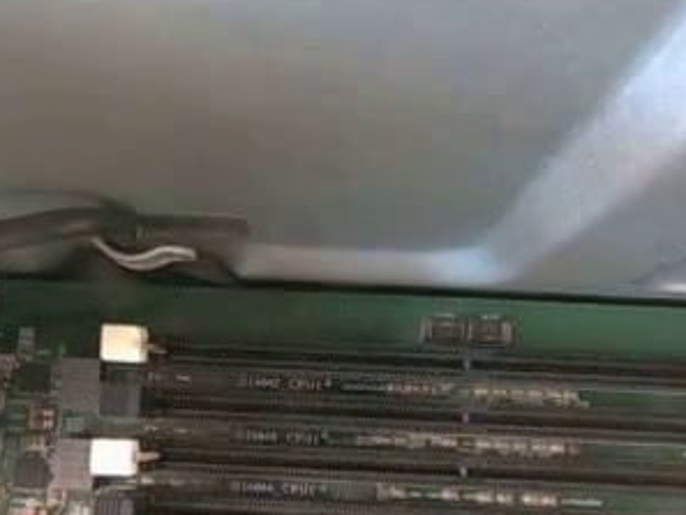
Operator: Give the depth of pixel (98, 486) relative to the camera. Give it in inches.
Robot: About 6.6 in.
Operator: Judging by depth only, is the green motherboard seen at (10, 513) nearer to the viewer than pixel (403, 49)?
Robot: No.
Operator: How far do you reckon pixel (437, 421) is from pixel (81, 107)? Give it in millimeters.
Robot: About 100 mm.
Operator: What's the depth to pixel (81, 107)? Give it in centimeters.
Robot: About 10.0 cm.
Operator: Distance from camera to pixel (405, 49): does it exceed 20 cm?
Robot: No.
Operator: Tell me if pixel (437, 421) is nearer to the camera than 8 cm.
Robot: No.
